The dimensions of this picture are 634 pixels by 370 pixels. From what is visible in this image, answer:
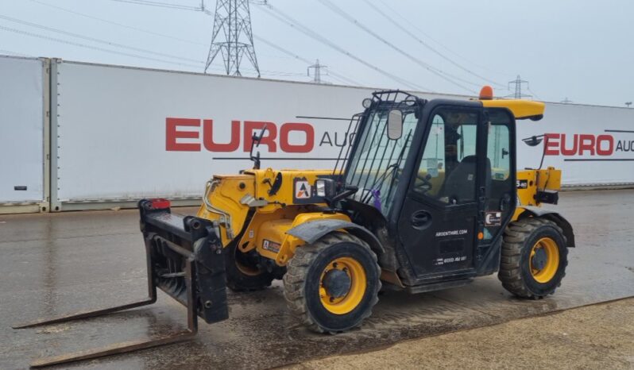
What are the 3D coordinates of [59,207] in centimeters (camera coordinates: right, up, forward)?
(-546, -48, 1204)

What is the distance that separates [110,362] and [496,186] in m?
3.84

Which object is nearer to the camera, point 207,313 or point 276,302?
point 207,313

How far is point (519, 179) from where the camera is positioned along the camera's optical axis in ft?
20.7

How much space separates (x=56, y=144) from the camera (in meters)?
11.9

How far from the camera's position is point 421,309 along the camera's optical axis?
560 cm

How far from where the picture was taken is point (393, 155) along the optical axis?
5219 mm

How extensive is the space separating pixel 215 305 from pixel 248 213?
132 centimetres

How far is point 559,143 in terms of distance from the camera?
1900 centimetres

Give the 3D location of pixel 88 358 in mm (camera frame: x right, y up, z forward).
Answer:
(-1656, -1259, 4109)

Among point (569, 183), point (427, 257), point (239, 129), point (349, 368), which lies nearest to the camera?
point (349, 368)

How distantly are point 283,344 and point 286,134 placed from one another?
10.1 meters

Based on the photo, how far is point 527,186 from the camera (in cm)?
639

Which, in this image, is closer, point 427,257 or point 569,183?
point 427,257

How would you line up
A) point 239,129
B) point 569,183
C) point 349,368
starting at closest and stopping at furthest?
point 349,368
point 239,129
point 569,183

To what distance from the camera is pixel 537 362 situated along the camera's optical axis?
4.27 meters

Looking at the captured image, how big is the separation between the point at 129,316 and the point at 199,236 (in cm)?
147

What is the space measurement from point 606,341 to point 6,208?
36.7 ft

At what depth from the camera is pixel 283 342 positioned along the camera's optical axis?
180 inches

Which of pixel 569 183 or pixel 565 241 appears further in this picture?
pixel 569 183

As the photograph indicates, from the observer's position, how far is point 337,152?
15.2m

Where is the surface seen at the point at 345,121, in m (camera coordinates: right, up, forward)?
(0.75, 1.71, 15.16)

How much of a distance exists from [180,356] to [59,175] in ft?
29.7
